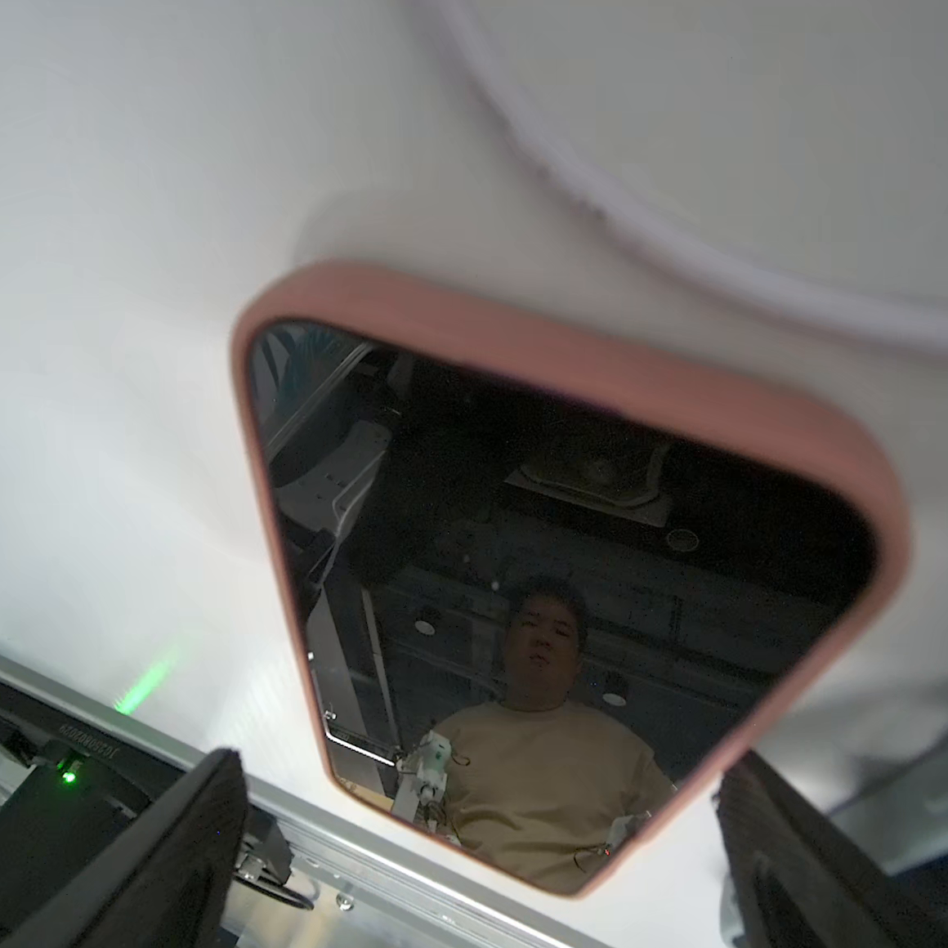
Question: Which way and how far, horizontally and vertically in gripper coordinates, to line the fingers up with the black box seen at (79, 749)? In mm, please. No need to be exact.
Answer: 179 millimetres left and 126 millimetres down

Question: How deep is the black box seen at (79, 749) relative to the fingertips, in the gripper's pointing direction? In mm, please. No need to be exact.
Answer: 101 millimetres

